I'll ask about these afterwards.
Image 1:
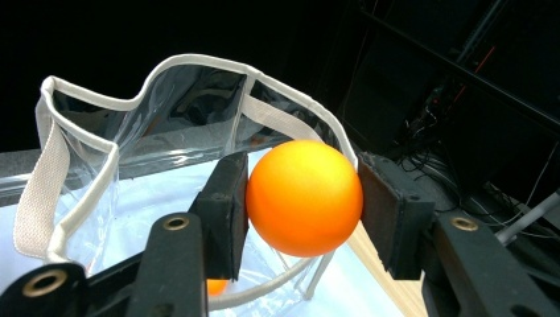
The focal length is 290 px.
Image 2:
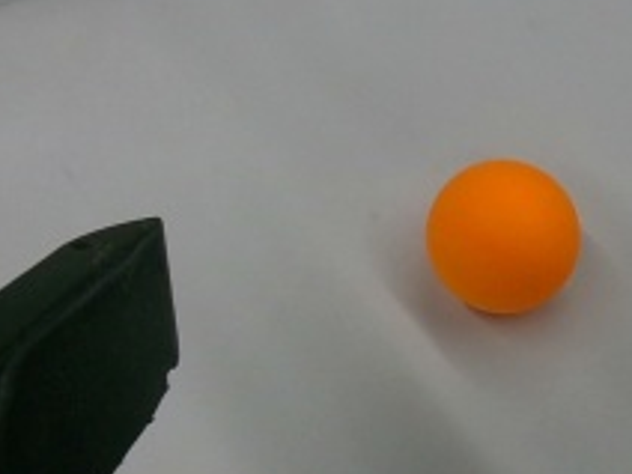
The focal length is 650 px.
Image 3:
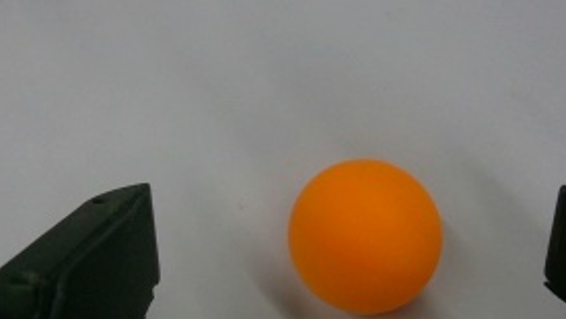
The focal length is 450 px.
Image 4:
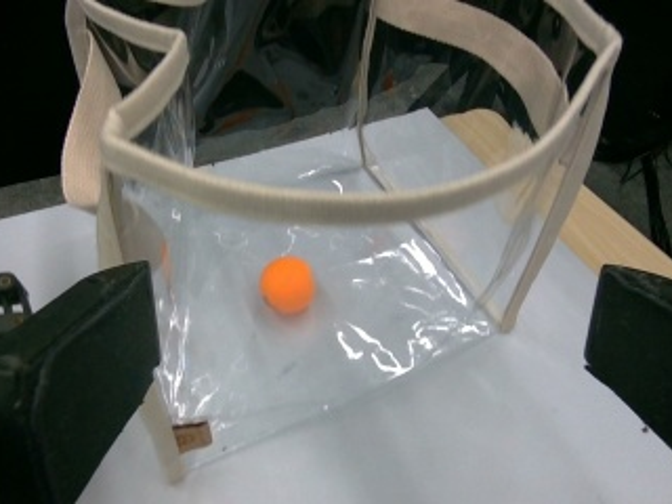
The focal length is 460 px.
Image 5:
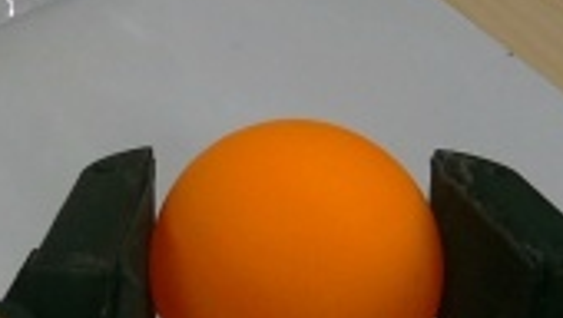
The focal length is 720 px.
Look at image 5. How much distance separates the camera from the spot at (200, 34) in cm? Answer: Somewhere near 31.6 centimetres.
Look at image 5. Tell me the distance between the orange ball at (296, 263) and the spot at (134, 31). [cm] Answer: Best guess: 24.9 centimetres.
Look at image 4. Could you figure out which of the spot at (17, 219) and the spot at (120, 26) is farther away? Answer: The spot at (17, 219) is farther.
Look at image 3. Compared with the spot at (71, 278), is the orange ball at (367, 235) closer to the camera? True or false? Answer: False
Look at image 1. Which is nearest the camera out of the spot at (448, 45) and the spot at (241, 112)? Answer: Should be the spot at (241, 112).
